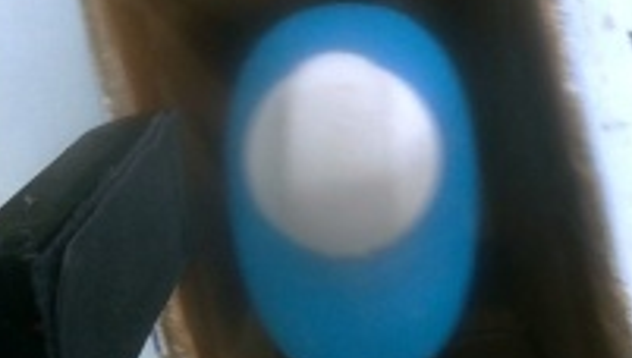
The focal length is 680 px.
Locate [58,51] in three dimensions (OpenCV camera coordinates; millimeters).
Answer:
(-118, -59, 319)

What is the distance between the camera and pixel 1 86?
323mm

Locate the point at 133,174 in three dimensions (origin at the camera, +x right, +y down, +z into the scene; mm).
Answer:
(-22, -1, 87)

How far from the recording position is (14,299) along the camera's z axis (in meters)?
0.07

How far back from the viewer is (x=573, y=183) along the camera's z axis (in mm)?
138

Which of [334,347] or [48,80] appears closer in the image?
[334,347]

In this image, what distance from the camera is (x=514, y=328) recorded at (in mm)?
275

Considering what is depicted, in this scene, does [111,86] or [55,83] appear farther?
[55,83]

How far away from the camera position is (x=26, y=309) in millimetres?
69

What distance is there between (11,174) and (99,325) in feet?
0.89

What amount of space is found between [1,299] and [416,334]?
0.09m

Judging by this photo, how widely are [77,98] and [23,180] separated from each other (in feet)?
0.15

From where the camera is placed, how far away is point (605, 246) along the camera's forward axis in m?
0.14

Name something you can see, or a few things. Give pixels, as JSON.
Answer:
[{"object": "round white cap", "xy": [341, 171]}]

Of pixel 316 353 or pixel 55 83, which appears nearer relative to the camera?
pixel 316 353

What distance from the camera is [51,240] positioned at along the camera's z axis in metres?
0.07

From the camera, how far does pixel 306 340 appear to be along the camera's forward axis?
142 millimetres
